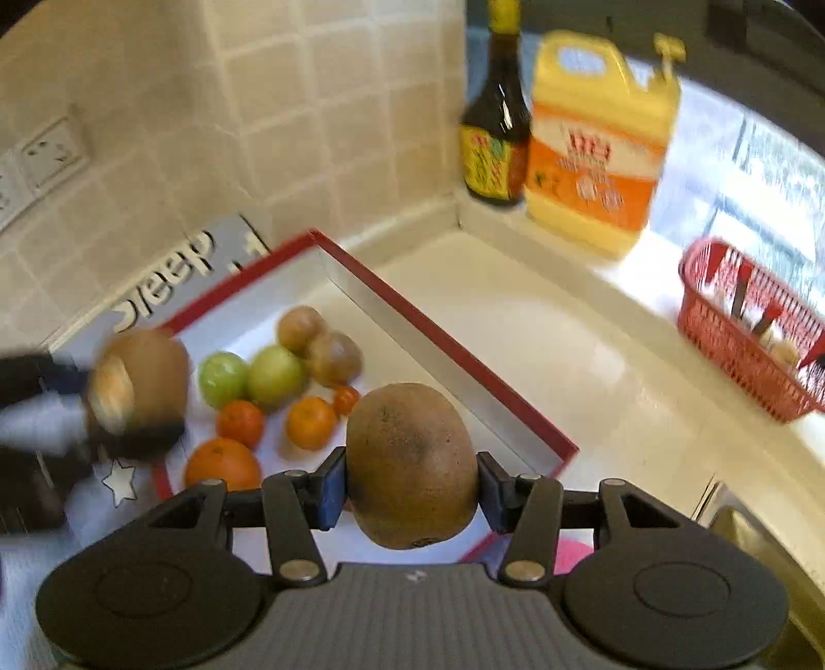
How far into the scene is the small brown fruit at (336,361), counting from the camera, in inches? 11.7
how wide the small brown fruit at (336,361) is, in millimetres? 43
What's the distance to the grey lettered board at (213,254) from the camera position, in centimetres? 41.7
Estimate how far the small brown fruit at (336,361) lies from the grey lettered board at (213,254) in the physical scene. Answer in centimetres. 25.3
